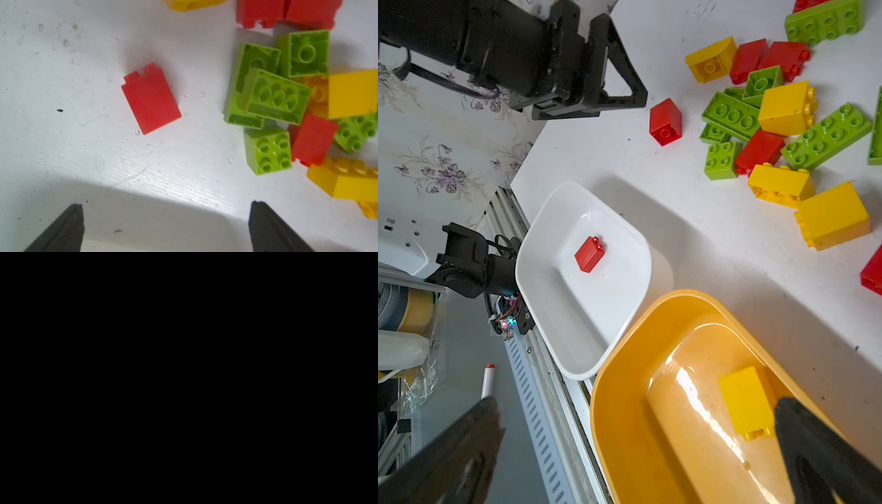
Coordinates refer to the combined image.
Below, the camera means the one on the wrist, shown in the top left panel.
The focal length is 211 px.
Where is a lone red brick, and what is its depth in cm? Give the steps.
Pixel: (151, 99)
Opposite edges: (130, 107), (170, 88)
Span in pixels = √((170 - 130)² + (107 - 88)²) = 44 px
Real span ≈ 3.2 cm
Distance from the camera = focal length · real span / span in pixels = 211 · 3.2 / 44 = 15.3 cm
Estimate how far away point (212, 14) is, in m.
0.176
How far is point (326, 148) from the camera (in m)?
0.183
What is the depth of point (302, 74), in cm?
16.3
